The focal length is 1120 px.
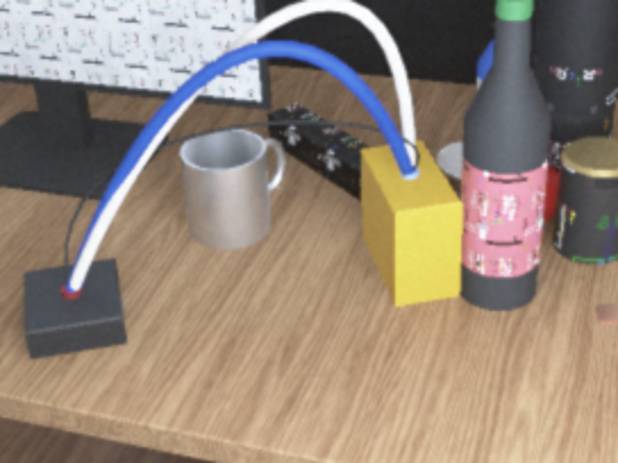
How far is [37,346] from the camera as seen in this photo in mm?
1025

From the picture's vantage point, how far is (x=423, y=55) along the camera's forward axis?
1666 mm

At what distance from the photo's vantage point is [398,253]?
1042 millimetres

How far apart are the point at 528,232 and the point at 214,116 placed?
535 millimetres

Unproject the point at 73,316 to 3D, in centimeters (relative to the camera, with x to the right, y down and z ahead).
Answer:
(-21.7, 7.9, 103.2)

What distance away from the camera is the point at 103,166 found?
1311mm

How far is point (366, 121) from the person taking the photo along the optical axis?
1398 mm

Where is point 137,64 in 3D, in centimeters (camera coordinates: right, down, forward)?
(-19.1, -18.6, 124.6)

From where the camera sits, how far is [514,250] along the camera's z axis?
3.373ft

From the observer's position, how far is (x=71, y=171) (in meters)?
1.305

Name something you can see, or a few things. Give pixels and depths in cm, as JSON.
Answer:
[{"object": "bottle", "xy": [582, 30], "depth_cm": 111.4}, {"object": "can", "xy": [594, 200], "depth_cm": 107.5}]

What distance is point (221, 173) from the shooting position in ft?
3.682
